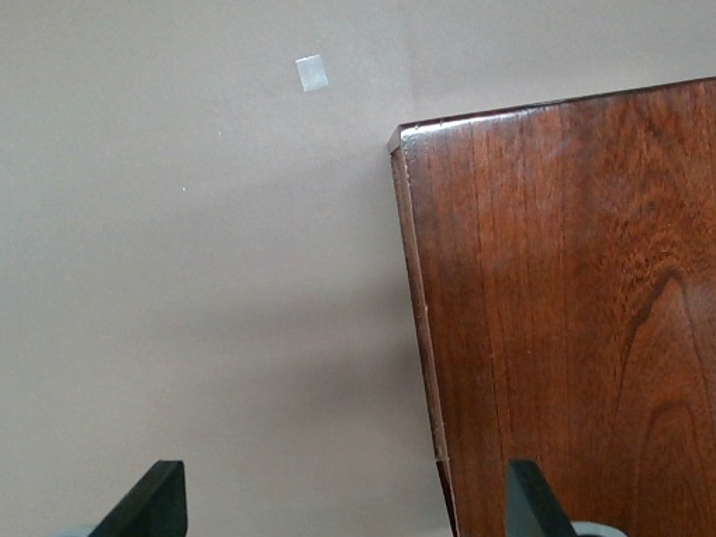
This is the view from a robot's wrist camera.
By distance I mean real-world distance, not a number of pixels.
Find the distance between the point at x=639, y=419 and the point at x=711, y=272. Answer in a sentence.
The point at x=639, y=419 and the point at x=711, y=272 are 107 mm apart.
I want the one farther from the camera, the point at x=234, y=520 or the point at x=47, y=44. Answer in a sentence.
In this photo, of the point at x=234, y=520 and the point at x=47, y=44, the more distant one is the point at x=234, y=520.
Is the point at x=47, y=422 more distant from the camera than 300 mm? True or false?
True
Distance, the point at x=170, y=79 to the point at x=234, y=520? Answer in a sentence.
The distance from the point at x=170, y=79 to the point at x=234, y=520 is 462 mm.
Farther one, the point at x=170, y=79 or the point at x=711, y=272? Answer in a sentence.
Of the two, the point at x=170, y=79 and the point at x=711, y=272, the farther is the point at x=170, y=79.
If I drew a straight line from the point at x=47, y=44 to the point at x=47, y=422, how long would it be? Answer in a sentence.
Measured point to point, the point at x=47, y=44 and the point at x=47, y=422 are 376 mm apart.
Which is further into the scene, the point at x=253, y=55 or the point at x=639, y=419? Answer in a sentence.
Comparing the point at x=253, y=55 with the point at x=639, y=419, the object at greater depth is the point at x=253, y=55.
